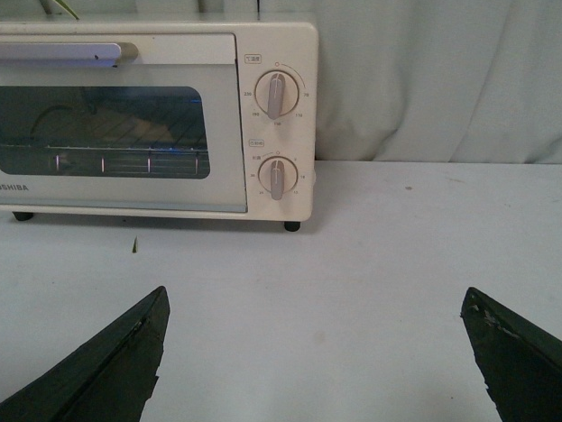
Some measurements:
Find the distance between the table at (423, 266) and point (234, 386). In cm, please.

About 21.2 cm

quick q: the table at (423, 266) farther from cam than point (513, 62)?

No

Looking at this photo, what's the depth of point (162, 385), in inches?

About 9.3 in

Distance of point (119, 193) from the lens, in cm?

About 36.1 cm

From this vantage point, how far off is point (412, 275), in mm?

About 336 mm

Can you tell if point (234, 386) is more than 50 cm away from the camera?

No

